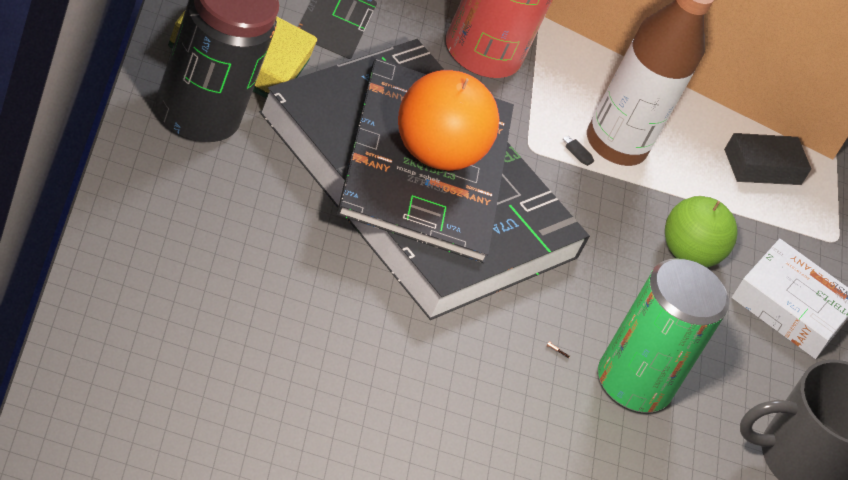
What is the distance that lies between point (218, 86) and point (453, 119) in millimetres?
190

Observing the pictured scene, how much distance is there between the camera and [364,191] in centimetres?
195.6

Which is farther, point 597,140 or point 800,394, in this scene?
point 597,140

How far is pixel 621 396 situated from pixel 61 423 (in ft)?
1.493

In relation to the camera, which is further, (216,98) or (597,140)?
(597,140)

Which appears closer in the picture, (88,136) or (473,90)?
(473,90)

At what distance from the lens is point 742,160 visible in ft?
7.081

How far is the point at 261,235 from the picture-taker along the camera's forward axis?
1946 mm

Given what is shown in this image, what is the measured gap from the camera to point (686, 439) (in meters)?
1.944

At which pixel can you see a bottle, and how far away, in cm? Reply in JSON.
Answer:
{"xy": [649, 82], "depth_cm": 206.3}

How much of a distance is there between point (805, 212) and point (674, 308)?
0.351 m

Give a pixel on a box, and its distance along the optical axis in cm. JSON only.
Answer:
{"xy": [795, 298], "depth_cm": 205.3}

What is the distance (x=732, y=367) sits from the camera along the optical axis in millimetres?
2014

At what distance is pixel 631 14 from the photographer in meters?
2.201

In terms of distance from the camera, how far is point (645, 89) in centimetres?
206.9

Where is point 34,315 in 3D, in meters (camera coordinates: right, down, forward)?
(-0.292, 0.057, 1.821)

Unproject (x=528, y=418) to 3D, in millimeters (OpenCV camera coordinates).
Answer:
(82, 140, 1906)

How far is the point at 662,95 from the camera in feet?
6.797

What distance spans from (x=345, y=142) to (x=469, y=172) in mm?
106
